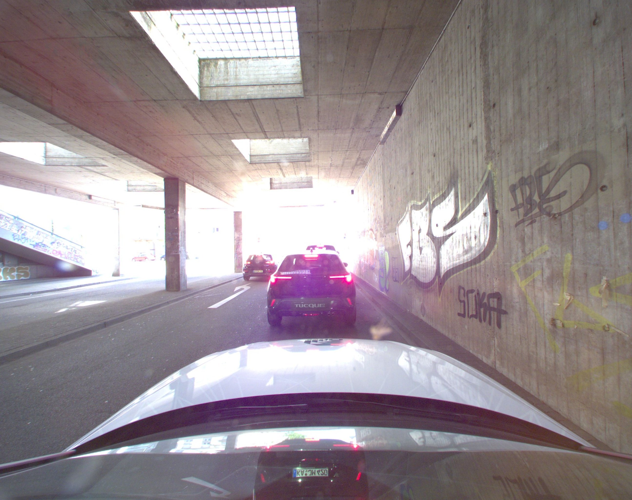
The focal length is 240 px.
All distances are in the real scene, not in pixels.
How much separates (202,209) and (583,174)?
1935cm

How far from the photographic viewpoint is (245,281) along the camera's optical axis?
38.7ft

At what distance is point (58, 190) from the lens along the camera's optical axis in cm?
1202

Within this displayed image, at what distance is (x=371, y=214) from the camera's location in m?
9.10

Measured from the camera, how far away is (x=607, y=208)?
1.68 meters

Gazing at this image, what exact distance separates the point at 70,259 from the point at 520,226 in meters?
20.8

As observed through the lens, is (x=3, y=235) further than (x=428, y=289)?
Yes

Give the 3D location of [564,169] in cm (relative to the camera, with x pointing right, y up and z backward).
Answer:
(201, 65, -194)

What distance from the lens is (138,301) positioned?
22.3 feet

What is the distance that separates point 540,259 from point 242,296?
7.46 meters

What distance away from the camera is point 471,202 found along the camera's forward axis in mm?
3157

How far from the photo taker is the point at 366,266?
34.2 ft

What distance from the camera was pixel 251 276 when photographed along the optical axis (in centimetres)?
1179

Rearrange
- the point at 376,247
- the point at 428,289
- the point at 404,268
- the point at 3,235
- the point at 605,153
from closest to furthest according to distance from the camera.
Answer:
the point at 605,153, the point at 428,289, the point at 404,268, the point at 376,247, the point at 3,235

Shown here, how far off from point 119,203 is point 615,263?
21060mm

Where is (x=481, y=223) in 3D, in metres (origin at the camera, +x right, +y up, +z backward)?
(2.03, 0.32, -2.99)

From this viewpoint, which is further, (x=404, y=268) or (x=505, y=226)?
(x=404, y=268)

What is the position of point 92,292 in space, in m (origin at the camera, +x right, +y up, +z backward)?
(-9.33, -1.76, -9.67)

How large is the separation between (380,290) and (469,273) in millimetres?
4886

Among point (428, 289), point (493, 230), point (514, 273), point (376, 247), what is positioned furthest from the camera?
point (376, 247)

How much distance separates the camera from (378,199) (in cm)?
808

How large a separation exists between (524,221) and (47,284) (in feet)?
61.1

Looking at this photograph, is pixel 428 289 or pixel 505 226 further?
pixel 428 289
